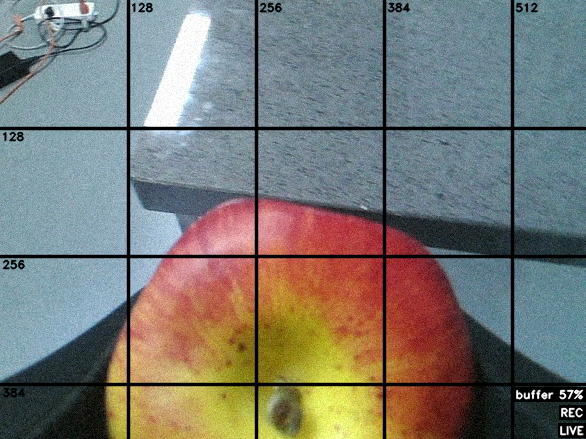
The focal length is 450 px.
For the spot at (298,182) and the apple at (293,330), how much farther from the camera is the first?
22.8 cm.
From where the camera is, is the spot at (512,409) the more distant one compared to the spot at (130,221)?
No.
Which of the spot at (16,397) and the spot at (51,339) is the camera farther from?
The spot at (51,339).
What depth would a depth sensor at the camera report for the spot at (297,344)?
8.0 cm.
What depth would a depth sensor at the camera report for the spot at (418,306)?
8.0 cm.
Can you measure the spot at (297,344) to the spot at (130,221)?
127.9 cm.
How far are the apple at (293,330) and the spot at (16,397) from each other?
4.5 cm.
